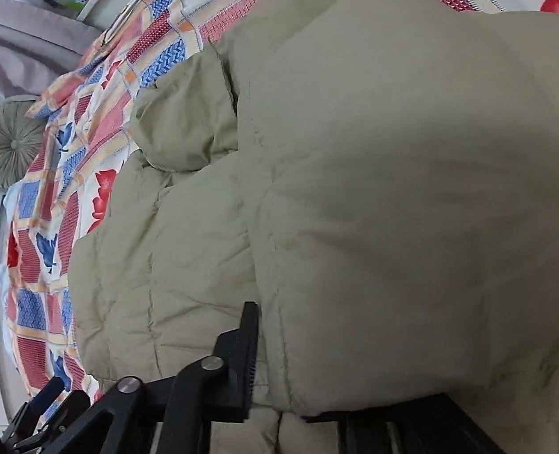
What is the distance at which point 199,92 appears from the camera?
17.5 cm

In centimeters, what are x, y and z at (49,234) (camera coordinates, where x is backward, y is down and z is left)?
(-48.5, 0.8, 55.1)

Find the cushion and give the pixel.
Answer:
(10,147)

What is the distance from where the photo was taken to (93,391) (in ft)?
0.961

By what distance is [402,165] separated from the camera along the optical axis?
0.210 ft

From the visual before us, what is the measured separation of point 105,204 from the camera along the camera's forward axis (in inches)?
13.99

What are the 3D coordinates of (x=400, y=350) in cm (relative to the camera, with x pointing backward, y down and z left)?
(-6.1, 3.2, -3.2)

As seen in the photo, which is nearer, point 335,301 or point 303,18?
point 335,301

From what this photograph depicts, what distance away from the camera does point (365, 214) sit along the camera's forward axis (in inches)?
2.71

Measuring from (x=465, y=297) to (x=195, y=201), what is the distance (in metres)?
0.156

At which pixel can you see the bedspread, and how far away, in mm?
(56, 223), 463 mm

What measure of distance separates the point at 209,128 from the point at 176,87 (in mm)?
56

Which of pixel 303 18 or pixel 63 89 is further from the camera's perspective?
pixel 63 89

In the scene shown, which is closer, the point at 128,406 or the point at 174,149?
the point at 128,406

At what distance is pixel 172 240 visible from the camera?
176 millimetres

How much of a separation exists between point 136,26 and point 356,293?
636mm

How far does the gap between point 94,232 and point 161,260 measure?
136mm

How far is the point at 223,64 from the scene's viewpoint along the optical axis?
164 millimetres

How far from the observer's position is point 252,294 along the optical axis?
13.4 cm
